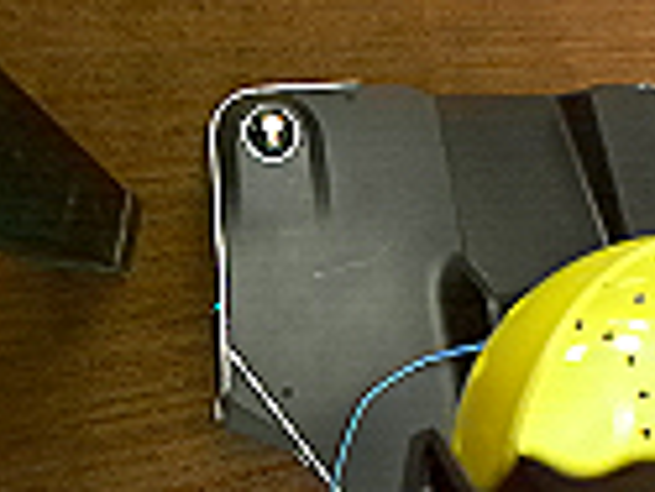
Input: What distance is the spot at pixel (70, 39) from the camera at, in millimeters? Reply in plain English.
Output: In camera coordinates, the spot at pixel (70, 39) has a depth of 741 millimeters.
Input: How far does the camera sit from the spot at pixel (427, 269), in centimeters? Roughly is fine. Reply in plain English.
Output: The spot at pixel (427, 269) is at a depth of 44 centimeters.
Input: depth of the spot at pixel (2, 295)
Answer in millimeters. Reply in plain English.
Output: From where the picture was taken, the spot at pixel (2, 295) is about 689 millimeters away.
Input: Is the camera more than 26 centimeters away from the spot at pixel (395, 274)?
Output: yes
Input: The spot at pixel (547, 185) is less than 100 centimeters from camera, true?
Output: yes
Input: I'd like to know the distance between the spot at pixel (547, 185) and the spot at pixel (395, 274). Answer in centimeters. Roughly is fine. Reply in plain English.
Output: The 3D distance between the spot at pixel (547, 185) and the spot at pixel (395, 274) comes to 23 centimeters.
